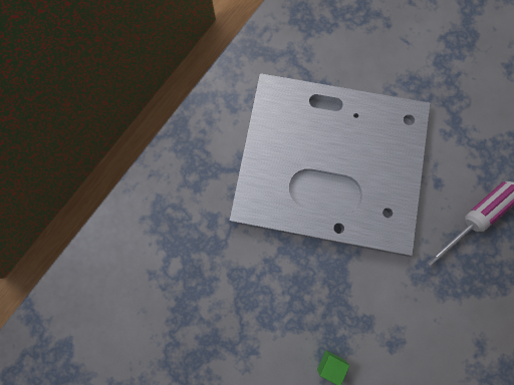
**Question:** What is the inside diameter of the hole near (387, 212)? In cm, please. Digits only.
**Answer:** 0.9

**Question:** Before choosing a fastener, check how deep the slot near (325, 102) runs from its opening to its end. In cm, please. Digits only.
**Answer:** 1.2

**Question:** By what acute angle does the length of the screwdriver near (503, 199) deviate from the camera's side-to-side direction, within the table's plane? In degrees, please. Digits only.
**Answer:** 39

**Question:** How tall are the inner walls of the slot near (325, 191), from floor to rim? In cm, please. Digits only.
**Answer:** 0.7

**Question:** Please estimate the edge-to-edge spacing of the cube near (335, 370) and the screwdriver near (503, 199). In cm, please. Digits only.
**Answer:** 11.3

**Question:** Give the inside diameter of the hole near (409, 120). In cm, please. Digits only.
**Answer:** 1.1

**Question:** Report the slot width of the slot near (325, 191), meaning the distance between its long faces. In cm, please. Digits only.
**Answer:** 3.7

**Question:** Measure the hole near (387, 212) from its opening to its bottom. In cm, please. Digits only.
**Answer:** 1.1

